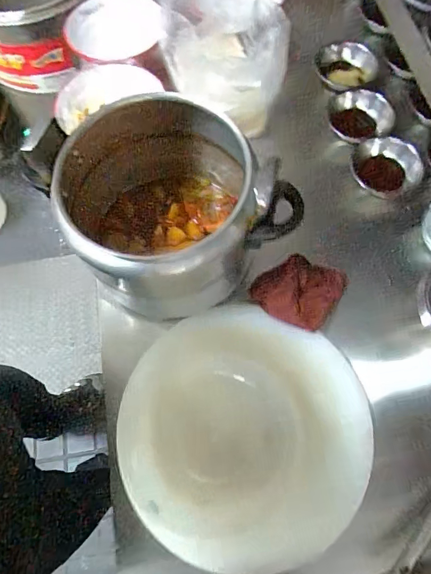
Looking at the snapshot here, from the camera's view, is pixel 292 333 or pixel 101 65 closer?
pixel 292 333

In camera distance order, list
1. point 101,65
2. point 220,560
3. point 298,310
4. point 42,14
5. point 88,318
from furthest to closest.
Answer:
1. point 88,318
2. point 42,14
3. point 101,65
4. point 298,310
5. point 220,560

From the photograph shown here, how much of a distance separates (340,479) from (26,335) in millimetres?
1244

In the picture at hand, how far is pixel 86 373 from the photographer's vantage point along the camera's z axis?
1.402m

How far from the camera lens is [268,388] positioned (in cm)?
57.3

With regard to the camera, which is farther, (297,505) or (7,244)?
(7,244)

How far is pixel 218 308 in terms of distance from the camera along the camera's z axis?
0.638m

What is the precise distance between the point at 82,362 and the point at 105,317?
180 mm

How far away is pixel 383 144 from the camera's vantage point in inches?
27.81

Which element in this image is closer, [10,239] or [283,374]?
[283,374]

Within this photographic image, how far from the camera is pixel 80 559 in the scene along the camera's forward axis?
115.8 cm

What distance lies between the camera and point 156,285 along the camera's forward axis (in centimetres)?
49.7

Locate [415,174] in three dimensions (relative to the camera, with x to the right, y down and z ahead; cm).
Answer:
(35.3, -19.8, 69.2)

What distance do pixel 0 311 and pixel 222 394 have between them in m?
1.189

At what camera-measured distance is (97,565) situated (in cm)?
114.8

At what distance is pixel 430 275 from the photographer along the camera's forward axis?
0.618m

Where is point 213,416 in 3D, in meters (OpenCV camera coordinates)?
(-0.003, 0.188, 0.570)

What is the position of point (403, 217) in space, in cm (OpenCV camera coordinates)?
(34.4, -12.8, 71.8)

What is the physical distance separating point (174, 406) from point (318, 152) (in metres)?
0.591

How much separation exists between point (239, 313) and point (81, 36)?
78.2 centimetres

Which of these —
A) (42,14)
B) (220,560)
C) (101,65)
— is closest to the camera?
(220,560)

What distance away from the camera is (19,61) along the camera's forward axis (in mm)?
1054

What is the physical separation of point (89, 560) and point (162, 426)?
2.951 feet
